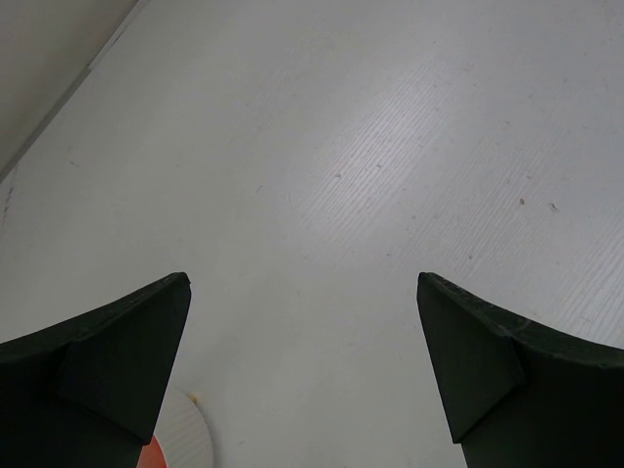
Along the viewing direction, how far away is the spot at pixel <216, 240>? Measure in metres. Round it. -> 0.39m.
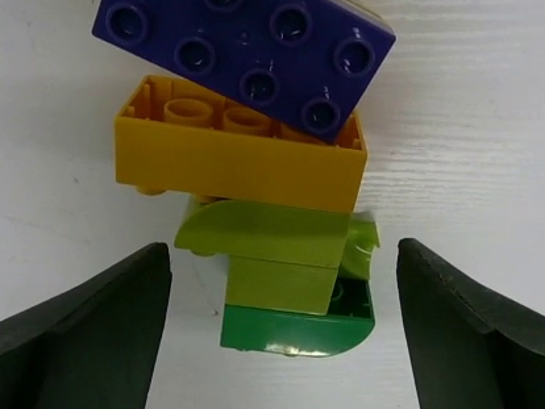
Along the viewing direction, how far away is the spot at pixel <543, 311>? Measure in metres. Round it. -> 0.20m.
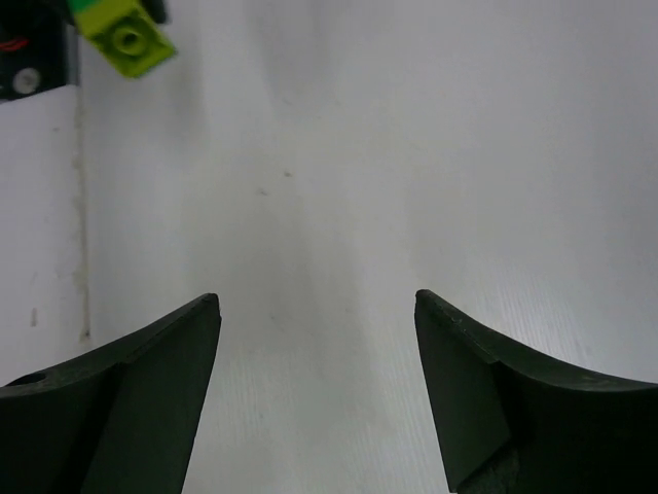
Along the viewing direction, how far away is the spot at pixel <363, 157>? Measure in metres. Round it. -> 0.34m.
